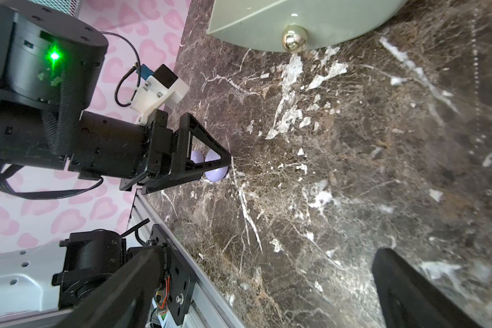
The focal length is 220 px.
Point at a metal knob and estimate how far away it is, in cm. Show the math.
Location: (295, 35)
Endpoints: (282, 36), (306, 41)
Size in pixels = sqrt((306 - 282)^2 + (41 - 36)^2) = 25 px
Real size ≈ 2.2 cm
Depth = focal length * real size / size in pixels = 220 * 2.2 / 25 = 19.4 cm
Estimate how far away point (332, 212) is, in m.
0.198
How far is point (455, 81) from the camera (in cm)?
15.2
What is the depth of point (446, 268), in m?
0.136
